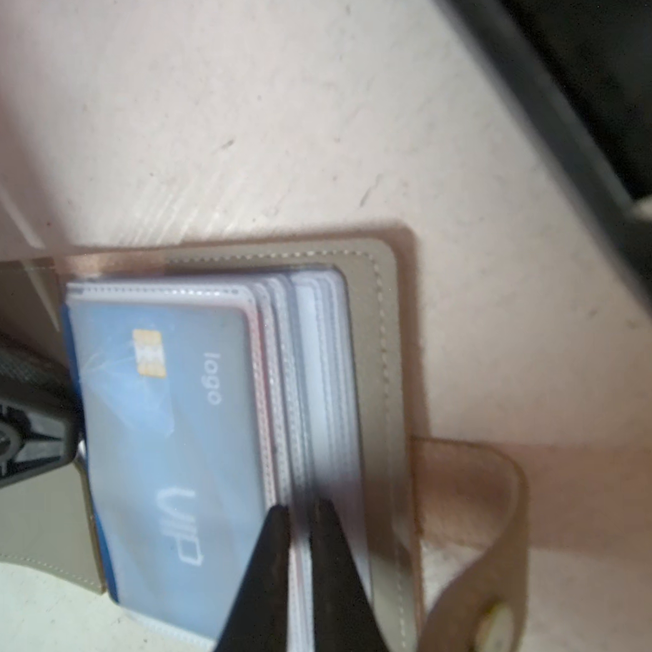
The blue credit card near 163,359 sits 10.2 centimetres from the camera.
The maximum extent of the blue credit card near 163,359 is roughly 9.3 centimetres.
